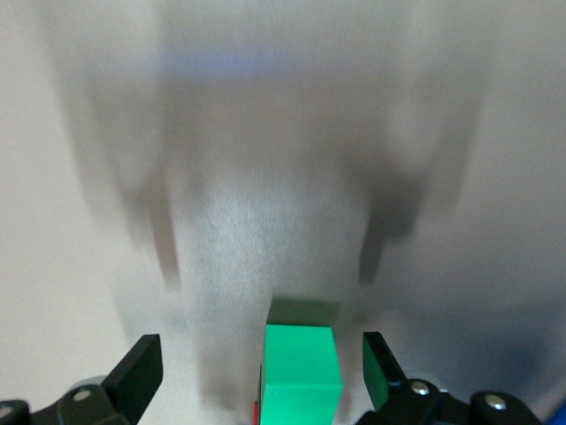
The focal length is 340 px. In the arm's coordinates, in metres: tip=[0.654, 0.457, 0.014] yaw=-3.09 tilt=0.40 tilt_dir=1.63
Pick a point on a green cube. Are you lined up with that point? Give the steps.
Green cube: at (301, 371)
Spot straight below the gripper: (262, 338)
Offset right in the picture ≈ 0.018 m
Offset up in the picture ≈ -0.003 m
Picture right, in the arm's axes = (cos(yaw), sin(yaw)) = (cos(-3.09), sin(-3.09)) = (-0.999, -0.052)
Picture up, in the arm's axes = (-sin(yaw), cos(yaw)) = (0.052, -0.999)
Move = offset right × picture right + offset up × picture up = 0.018 × (-0.999, -0.052) + (-0.003) × (0.052, -0.999) = (-0.018, 0.002) m
Goal = tip + move = (0.654, 0.457) + (-0.018, 0.002) = (0.636, 0.459) m
Length of the move = √((-0.018)² + 0.002²) = 0.018 m
Lined up (within 0.02 m)? 0.018 < 0.02, so yes
